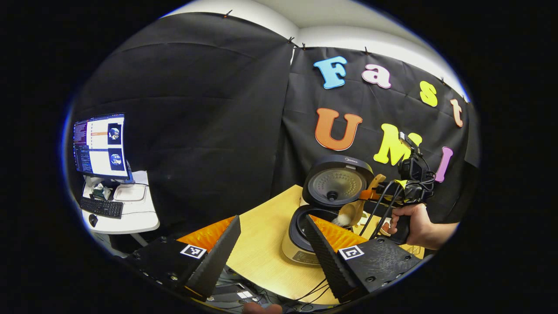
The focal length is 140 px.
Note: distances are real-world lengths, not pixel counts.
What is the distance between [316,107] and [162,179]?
3.741 ft

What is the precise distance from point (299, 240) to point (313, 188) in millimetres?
201

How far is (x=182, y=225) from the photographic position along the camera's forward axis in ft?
2.248

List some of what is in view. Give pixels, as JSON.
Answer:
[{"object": "open rice cooker", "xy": [304, 226]}]

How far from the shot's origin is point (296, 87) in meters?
0.954

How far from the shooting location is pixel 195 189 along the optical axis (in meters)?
0.719

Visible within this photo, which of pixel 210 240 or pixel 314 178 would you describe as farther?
pixel 314 178

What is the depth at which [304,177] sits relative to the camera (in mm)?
1017

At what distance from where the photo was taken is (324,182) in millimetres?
421

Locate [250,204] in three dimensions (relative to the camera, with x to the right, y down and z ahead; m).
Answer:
(-0.220, 0.426, 1.058)

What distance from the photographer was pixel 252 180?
1.002m

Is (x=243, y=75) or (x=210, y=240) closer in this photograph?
(x=210, y=240)

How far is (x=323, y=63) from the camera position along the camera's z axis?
835 mm

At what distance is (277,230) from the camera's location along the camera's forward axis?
0.492m

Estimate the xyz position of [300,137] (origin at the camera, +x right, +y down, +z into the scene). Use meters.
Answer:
(0.173, -0.174, 1.001)

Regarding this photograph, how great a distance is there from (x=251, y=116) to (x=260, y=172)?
0.468 m

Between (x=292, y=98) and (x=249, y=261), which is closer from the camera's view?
(x=249, y=261)

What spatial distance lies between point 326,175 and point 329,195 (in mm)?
99
